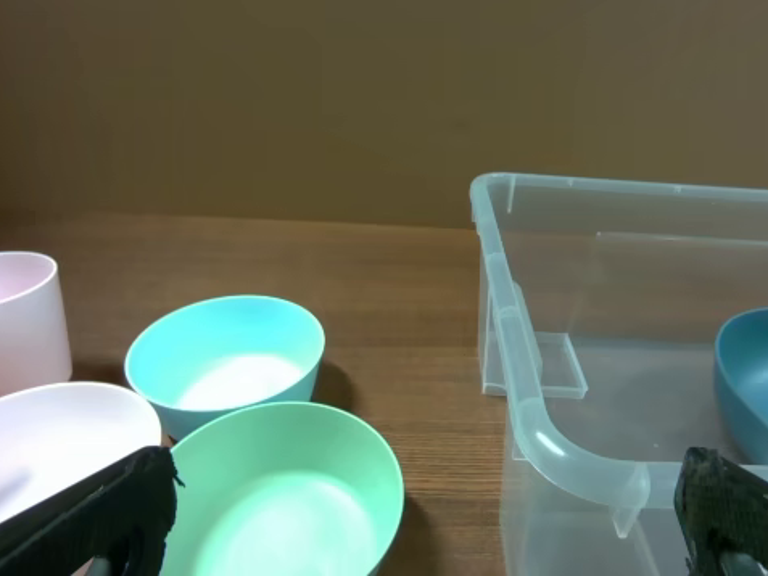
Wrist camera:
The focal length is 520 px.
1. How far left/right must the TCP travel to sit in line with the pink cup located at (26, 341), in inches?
left 10 inches
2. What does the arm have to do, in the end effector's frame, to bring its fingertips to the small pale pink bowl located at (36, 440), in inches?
left 9 inches / down 5 inches / forward 6 inches
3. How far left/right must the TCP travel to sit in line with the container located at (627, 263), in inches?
right 6 inches
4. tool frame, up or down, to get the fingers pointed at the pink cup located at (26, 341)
down
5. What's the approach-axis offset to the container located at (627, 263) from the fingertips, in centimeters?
29 centimeters
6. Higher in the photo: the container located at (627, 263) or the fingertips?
the container located at (627, 263)
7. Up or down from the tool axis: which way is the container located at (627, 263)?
down
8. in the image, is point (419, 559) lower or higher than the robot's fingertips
lower
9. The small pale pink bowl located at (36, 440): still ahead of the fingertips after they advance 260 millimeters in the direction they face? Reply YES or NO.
NO
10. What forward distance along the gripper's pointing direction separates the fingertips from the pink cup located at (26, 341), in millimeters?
193 millimeters
